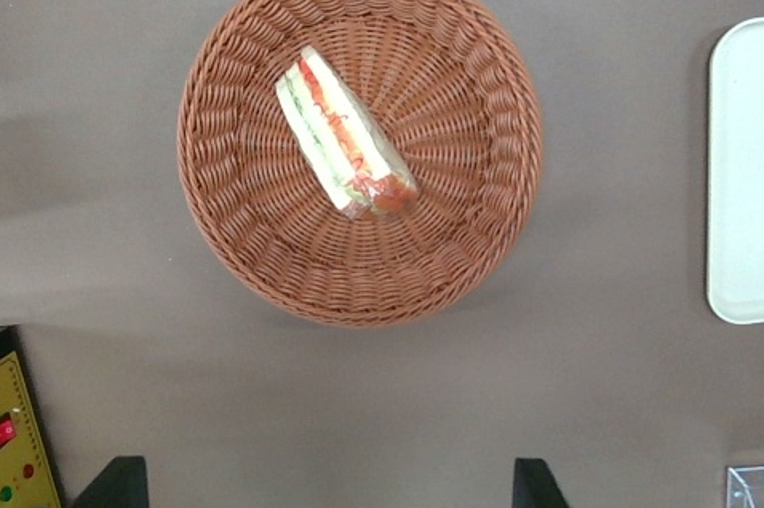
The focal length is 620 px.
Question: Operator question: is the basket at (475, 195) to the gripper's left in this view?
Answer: nope

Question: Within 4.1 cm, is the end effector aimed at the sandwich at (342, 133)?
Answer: nope

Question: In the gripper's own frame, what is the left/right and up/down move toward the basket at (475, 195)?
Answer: 9.6 cm right, 5.2 cm up

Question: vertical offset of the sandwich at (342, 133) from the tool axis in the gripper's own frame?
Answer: 10.1 cm up

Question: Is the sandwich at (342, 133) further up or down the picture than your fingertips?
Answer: up

